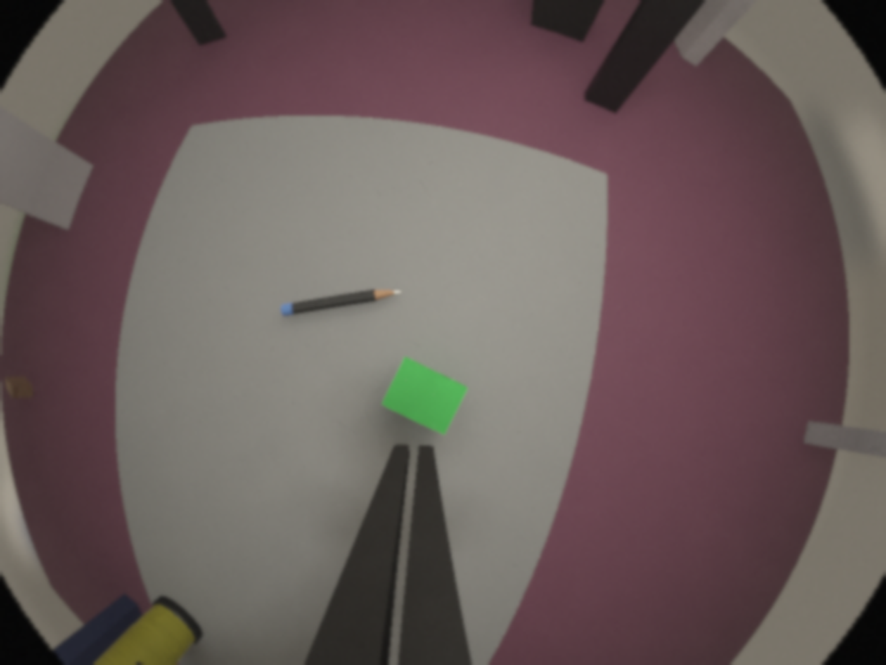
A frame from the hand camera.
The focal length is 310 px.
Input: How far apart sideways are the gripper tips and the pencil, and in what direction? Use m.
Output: left 0.07
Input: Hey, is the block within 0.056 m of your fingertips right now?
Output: no
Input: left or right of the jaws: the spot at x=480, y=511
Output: right
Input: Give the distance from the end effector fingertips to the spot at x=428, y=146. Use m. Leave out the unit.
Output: 0.26
